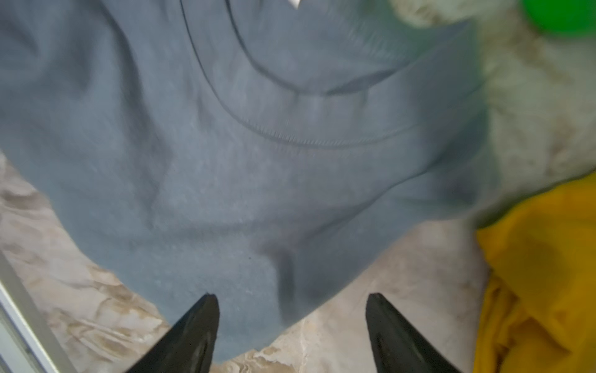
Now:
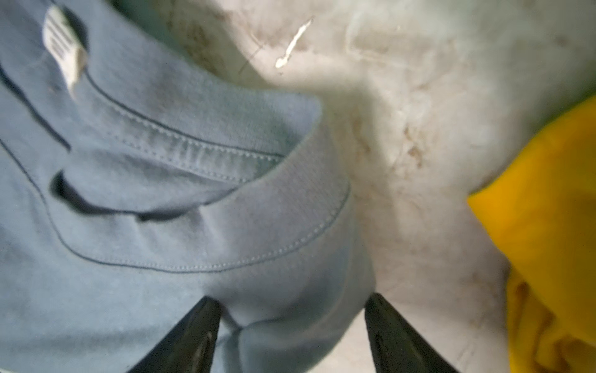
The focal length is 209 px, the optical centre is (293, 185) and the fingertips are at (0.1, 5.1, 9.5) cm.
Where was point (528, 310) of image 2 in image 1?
[496, 307]
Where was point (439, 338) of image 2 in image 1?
[436, 326]
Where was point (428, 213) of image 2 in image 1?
[452, 235]
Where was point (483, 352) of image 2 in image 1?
[461, 340]
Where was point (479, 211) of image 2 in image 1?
[482, 238]
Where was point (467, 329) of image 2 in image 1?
[455, 321]
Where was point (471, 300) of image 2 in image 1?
[462, 300]
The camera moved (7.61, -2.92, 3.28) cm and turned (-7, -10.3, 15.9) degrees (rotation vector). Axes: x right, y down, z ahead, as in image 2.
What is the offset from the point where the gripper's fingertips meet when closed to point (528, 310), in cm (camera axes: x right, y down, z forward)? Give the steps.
Match in image 1: (496, 307)
Lens distortion: small
Without the rotation = (496, 307) rotated by (7, 10.3, -15.9) degrees = (601, 224)
Parallax in y = 224 - 310 = -86 px
Pixels from centre = 224 - 185 = 39 px
Depth = (focal length × move down - pixels from centre × move ahead) / parallax = (209 × (-2.92) - 39 × 3.28) / (-86) = (-610.28 - 127.92) / (-86) = -738.2 / (-86) = 8.6 cm
Right of the camera ≈ 9.7 cm
Down from the camera ≈ 4.8 cm
Offset = (right, down, depth) - fingertips = (9.7, 4.8, 8.6) - (0.1, 5.1, 9.5) = (9.6, -0.3, -0.9) cm
If I closed now, would that point be between the fingertips? no
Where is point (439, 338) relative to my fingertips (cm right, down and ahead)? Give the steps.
Match in image 1: (436, 326)
Lens distortion: small
Without the rotation = (436, 326) rotated by (7, 10.3, -15.9) degrees = (522, 259)
Parallax in x = 522 - 439 = 83 px
Pixels from centre = 522 - 293 = 229 px
Depth = (focal length × move right - pixels from centre × move ahead) / parallax = (209 × 7.61 - 229 × 3.28) / 83 = (1590.49 - 751.12) / 83 = 839.37 / 83 = 10.1 cm
Right of the camera ≈ 7.1 cm
Down from the camera ≈ 6.9 cm
Offset = (right, down, depth) - fingertips = (7.1, 6.9, 10.1) - (0.1, 5.1, 9.5) = (7.0, 1.8, 0.6) cm
If I closed now, would that point be between the fingertips? no
